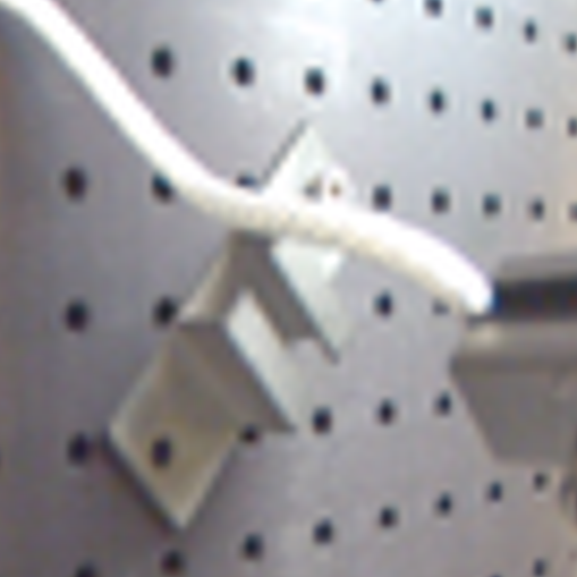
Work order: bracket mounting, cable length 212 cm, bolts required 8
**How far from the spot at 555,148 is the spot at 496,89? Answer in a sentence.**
The straight-line distance between the spot at 496,89 and the spot at 555,148 is 4 centimetres.

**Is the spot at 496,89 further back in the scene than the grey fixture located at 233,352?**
yes

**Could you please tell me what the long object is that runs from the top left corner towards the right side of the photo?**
A white cable

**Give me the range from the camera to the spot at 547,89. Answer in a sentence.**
The spot at 547,89 sits 32 centimetres from the camera.

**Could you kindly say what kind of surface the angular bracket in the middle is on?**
A grey perforated surface

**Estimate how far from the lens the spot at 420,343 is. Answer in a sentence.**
Looking through the camera, the spot at 420,343 is about 28 centimetres away.

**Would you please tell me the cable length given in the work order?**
212 cm

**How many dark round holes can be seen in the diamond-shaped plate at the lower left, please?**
One

